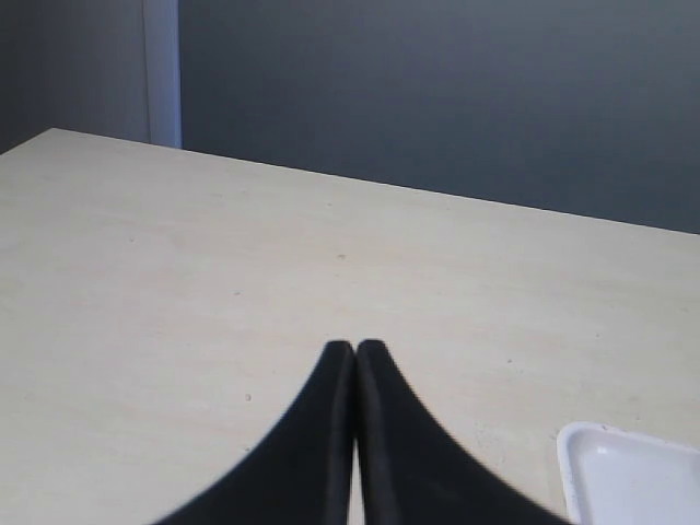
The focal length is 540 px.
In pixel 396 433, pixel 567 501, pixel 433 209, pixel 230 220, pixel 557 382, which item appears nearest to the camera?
pixel 396 433

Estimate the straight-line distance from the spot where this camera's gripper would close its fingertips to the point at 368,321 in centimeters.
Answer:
33.4

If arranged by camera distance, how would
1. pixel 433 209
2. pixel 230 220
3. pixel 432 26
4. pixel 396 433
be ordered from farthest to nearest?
pixel 432 26, pixel 433 209, pixel 230 220, pixel 396 433

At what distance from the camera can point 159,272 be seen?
472mm

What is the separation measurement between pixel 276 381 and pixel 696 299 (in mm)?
441

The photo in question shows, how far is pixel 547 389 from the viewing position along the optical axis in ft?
1.343

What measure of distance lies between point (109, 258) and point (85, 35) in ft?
1.904

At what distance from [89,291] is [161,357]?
10.2 cm

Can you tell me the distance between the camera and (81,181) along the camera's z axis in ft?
1.974

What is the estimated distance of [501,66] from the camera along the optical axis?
2.822ft

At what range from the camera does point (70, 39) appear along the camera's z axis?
0.894 m

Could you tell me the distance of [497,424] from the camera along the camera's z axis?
1.219 ft

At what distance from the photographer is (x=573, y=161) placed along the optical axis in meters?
0.919

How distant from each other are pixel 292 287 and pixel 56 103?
710 millimetres

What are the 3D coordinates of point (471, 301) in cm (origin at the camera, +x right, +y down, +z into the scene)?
(11.5, 5.8, 49.8)

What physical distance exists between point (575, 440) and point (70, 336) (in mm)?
358

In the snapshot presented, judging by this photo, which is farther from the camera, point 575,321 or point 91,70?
point 91,70

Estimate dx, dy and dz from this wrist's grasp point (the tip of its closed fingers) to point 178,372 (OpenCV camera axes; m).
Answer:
(-0.118, 0.061, 0.253)

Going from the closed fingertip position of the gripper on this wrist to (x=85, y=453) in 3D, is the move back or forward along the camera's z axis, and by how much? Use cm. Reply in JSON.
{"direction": "forward", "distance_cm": 19.0}

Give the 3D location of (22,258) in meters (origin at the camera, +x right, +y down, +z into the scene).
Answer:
(-0.277, 0.017, 0.462)

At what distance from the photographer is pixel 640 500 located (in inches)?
13.10

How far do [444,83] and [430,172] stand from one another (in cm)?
15.8

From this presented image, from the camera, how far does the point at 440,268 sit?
53.9 cm

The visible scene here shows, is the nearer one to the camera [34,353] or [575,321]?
[34,353]

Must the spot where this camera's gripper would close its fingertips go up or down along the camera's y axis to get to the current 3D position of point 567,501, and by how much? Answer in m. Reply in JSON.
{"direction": "down", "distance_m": 0.124}

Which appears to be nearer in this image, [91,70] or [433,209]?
[433,209]

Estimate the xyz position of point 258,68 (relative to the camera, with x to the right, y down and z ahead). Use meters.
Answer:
(-0.152, -0.288, 0.917)
